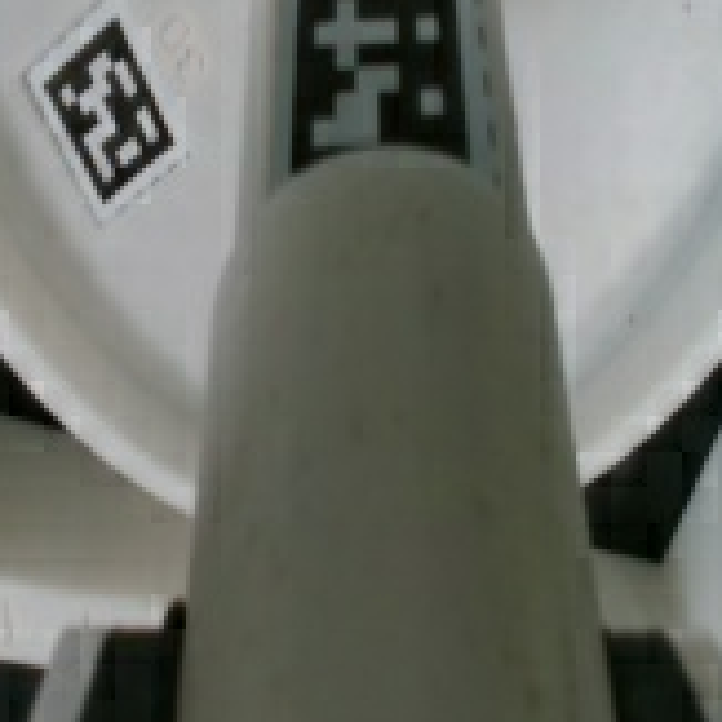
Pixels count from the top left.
Input: Range to the spot at pixel column 675, row 104? Report lengths in mm.
Output: 156
Input: Depth of the spot at pixel column 710, row 55 from the viewer? Report lengths in mm.
Output: 151
Input: Camera distance of the spot at pixel column 719, row 582? Report lengths in mm.
Output: 196
Input: Distance of the spot at pixel column 139, row 524 from the lens? Report lengths in mm.
Output: 188
Input: What's the as-the-crow-flies distance from the spot at pixel column 139, row 524 to the spot at pixel column 710, row 55? Report lengths in mm.
Output: 152
